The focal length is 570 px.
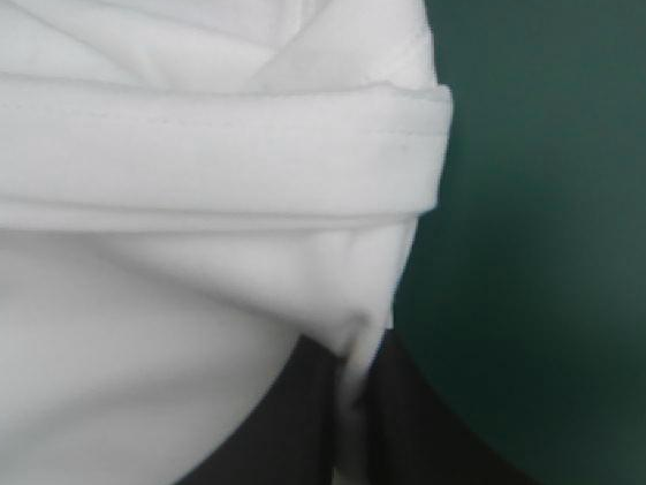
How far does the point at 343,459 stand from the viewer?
0.370 ft

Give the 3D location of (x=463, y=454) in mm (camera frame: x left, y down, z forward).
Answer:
(-18, 27, 74)

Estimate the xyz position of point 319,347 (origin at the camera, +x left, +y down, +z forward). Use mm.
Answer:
(1, 20, 109)

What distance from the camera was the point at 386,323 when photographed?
11.6 centimetres

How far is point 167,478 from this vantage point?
0.140 m

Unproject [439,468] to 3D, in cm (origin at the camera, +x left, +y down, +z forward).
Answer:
(-1.4, 2.8, 7.1)

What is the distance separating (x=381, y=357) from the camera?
0.341 feet

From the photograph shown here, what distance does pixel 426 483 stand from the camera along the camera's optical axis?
0.222 ft

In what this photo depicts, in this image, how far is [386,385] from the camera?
0.309ft

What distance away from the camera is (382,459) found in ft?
0.288

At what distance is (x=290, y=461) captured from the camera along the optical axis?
0.074 metres

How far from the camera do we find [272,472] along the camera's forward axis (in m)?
0.071
